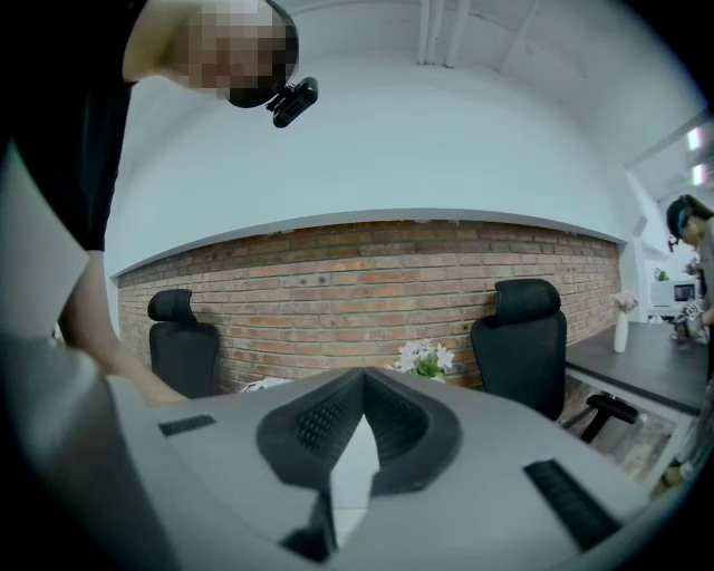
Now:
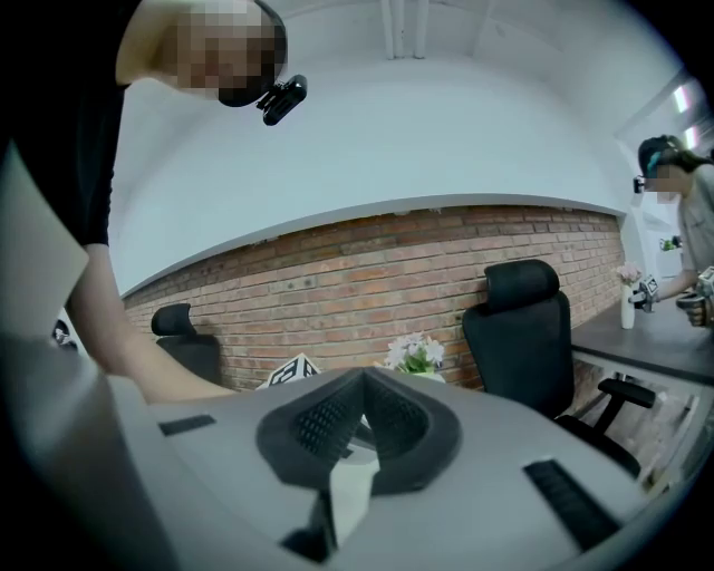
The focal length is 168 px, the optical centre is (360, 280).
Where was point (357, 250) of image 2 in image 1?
[375, 252]
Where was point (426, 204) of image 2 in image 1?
[446, 215]
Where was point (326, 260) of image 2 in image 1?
[342, 259]
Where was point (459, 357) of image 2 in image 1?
[462, 364]
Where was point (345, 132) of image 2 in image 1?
[374, 132]
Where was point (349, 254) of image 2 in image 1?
[367, 256]
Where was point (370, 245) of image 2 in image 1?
[389, 249]
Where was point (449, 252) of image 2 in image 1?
[462, 264]
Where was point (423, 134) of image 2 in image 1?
[450, 146]
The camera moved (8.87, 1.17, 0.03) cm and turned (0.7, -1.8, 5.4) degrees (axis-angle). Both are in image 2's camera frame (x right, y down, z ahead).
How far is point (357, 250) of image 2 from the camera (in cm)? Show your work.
Same point in image 1: (375, 252)
Lens distortion: small
Corrected for the turn = (375, 252) rotated by (-0.7, 1.8, -5.4) degrees = (378, 252)
Shift in x = 378 − 357 = 21 px
Pixels from centre = 378 − 360 = 18 px
Depth = (focal length × move right − pixels from centre × move ahead) ÷ shift = (168 × 8.87 − 18 × 0.03) ÷ 21 = (1490.16 − 0.54) ÷ 21 = 1489.62 ÷ 21 = 70.9 cm
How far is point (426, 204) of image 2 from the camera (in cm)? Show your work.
Same point in image 1: (446, 215)
Lens distortion: too large to triangulate
Depth by eye ≈ 61.7 cm
